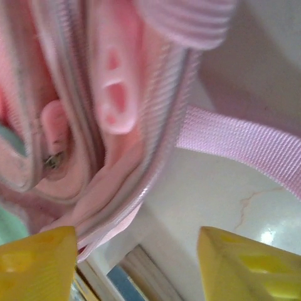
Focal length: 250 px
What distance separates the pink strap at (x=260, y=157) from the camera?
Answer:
I'd say 11 cm.
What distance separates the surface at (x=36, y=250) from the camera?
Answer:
I'd say 7 cm.
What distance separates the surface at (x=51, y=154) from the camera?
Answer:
I'd say 13 cm.
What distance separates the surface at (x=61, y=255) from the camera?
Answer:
I'd say 7 cm.
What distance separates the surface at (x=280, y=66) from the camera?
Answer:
I'd say 9 cm.
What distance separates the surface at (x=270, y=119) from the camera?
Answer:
I'd say 10 cm.
